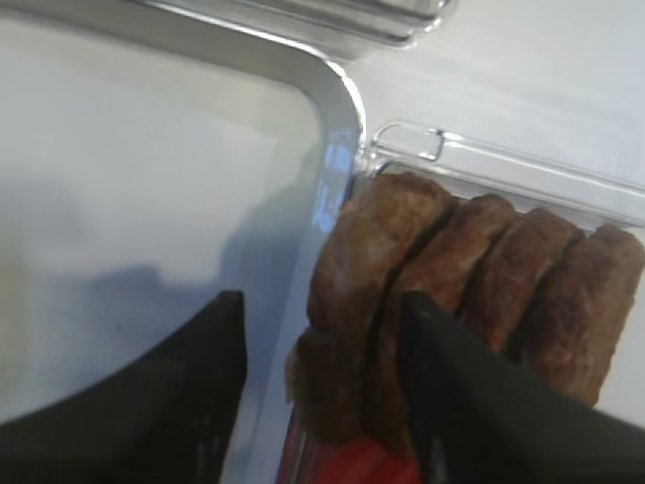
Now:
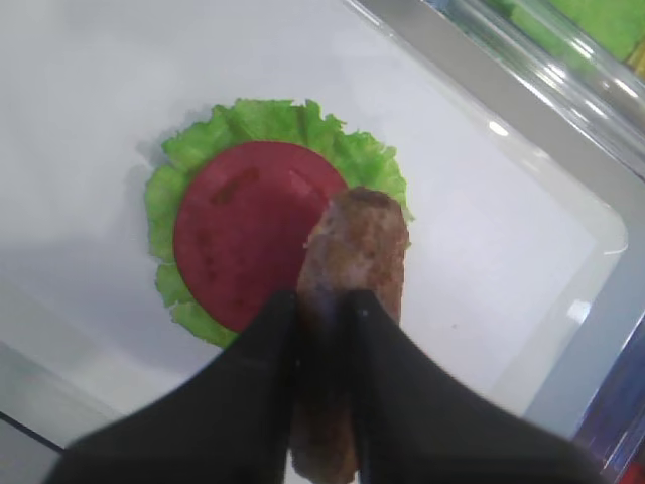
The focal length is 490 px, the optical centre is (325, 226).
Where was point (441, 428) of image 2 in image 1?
on the gripper
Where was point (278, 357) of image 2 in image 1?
on the gripper
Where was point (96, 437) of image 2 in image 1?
on the gripper
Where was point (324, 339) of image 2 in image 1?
moved
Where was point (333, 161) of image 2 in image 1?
out of view
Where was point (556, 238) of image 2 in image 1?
[216, 157]
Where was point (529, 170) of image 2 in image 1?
[133, 78]
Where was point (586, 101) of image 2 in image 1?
out of view
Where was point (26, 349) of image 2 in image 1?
out of view
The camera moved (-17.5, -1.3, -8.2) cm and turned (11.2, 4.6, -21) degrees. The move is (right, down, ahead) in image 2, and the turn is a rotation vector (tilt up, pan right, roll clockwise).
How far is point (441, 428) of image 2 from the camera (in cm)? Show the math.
In image 1: it moves with the camera, so can't triangulate
Depth by eye ≈ 6.1 cm
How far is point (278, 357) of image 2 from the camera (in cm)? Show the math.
In image 1: it moves with the camera, so can't triangulate
Depth by eye ≈ 8.6 cm
